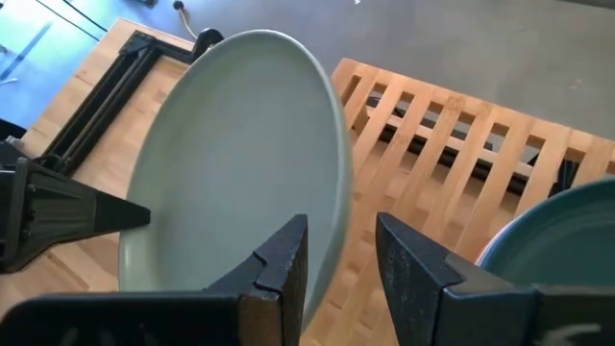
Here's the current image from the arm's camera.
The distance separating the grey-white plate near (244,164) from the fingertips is 4.1 in.
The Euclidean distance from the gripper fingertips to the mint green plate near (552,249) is 5.8 in.
